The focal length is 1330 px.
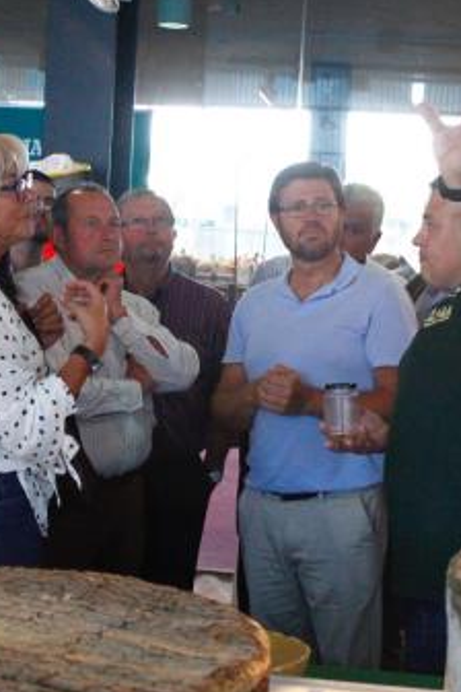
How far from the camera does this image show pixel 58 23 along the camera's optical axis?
7152 mm

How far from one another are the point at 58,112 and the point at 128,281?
292cm

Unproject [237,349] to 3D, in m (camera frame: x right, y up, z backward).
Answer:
(0.02, -0.01, -3.84)

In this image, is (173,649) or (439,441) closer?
(173,649)

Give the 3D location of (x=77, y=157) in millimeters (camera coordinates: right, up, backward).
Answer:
(-821, 1013, -7226)

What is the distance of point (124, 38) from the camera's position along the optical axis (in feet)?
24.1

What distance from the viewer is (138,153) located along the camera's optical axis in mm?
7840

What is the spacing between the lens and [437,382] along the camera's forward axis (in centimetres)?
279

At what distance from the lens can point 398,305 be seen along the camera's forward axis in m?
3.69

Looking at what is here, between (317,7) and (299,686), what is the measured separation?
621cm

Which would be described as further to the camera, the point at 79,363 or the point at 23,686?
the point at 79,363

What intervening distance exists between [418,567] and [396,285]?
1089 millimetres

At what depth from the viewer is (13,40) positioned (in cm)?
831

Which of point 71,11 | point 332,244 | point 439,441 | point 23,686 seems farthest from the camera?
point 71,11

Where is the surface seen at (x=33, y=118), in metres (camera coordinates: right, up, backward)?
(-1.12, 1.31, -7.73)

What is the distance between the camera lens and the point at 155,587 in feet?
4.70

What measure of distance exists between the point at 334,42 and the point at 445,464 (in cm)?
538

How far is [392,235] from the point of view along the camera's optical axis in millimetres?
7519

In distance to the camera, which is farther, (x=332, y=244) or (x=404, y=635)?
(x=332, y=244)

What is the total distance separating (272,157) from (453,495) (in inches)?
208

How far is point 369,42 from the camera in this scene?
7726 millimetres

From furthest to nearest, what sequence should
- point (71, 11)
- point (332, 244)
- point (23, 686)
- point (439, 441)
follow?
point (71, 11) > point (332, 244) > point (439, 441) > point (23, 686)

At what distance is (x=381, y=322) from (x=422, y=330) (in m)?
0.72
